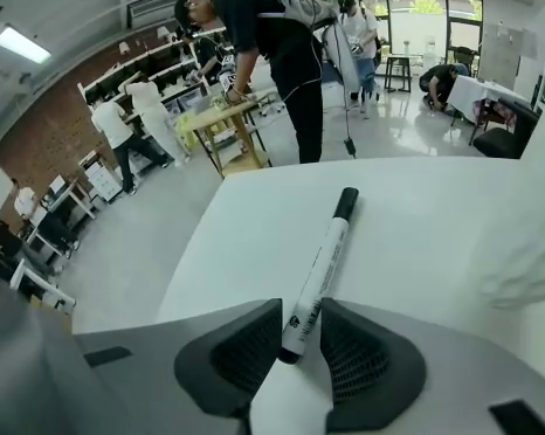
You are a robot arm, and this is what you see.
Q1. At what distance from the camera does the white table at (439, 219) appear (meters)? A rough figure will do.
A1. 0.11 meters

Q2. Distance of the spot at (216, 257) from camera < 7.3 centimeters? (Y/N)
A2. N

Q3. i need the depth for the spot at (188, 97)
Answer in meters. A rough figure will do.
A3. 2.82 meters

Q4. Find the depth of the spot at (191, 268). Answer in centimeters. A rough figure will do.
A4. 18 centimeters

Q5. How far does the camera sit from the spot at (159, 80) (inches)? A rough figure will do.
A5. 95 inches

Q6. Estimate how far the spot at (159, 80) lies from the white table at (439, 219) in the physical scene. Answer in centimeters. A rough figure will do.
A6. 395 centimeters

